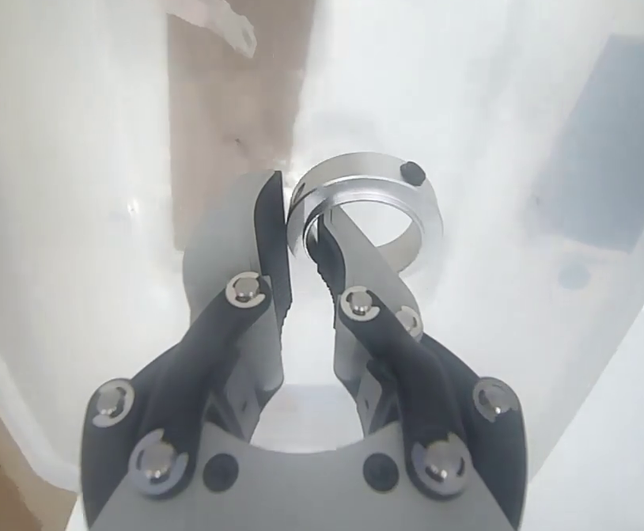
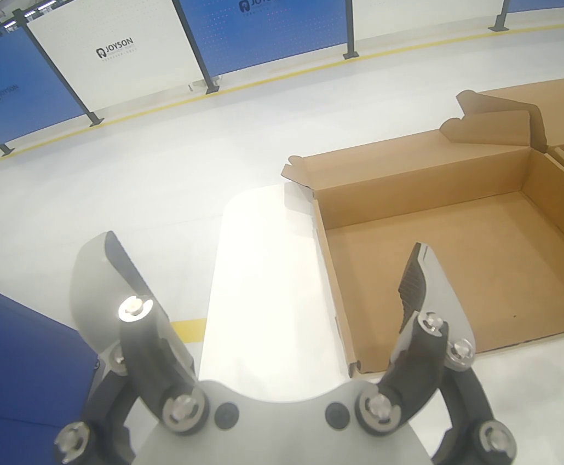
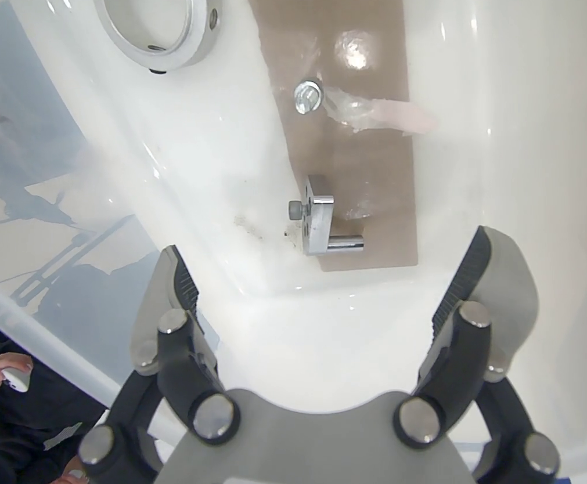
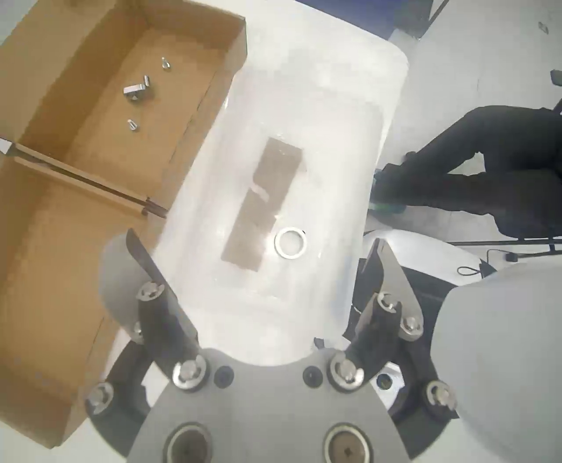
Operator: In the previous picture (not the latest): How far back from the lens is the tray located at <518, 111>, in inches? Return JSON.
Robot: {"estimate_in": 4.1}
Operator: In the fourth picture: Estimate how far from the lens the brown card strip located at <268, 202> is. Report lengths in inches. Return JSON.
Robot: {"estimate_in": 13.6}
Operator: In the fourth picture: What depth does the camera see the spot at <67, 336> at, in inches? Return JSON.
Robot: {"estimate_in": 11.3}
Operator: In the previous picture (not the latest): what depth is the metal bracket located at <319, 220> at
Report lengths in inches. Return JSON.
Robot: {"estimate_in": 5.4}
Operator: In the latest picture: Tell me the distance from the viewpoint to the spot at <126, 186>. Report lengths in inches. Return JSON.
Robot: {"estimate_in": 12.9}
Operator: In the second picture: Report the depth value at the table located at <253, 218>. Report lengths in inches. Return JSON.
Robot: {"estimate_in": 18.5}
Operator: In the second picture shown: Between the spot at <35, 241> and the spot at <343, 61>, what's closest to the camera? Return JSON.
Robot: {"estimate": "spot at <35, 241>"}
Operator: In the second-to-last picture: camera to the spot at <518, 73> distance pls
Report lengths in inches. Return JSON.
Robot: {"estimate_in": 3.7}
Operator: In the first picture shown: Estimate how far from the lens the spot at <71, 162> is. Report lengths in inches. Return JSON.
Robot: {"estimate_in": 7.3}
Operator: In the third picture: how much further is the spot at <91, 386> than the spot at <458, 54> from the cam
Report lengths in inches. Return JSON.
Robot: {"estimate_in": 1.6}
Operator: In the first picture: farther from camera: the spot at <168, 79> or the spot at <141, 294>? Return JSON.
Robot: {"estimate": "spot at <141, 294>"}
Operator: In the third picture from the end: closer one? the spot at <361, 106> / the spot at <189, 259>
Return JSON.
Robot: {"estimate": "spot at <189, 259>"}
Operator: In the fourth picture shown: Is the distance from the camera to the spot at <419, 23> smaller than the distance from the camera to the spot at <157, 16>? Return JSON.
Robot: {"estimate": false}
